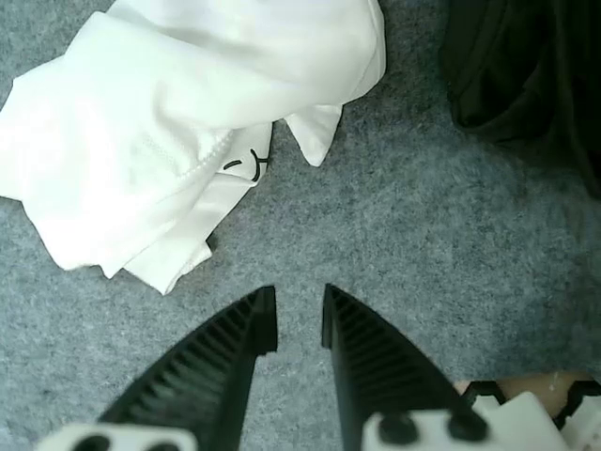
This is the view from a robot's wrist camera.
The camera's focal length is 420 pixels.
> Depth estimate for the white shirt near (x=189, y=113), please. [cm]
Along the camera's viewing axis, the white shirt near (x=189, y=113) is 18.2 cm out.
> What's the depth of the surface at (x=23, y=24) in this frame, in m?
Looking through the camera, the surface at (x=23, y=24) is about 0.237 m away.
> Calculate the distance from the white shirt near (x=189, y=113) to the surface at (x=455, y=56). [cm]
The real-world distance between the white shirt near (x=189, y=113) and the surface at (x=455, y=56) is approximately 12.1 cm.
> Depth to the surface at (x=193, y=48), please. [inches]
The surface at (x=193, y=48) sits 6.9 in from the camera.
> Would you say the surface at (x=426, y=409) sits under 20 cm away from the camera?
Yep
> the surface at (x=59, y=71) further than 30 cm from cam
Nope
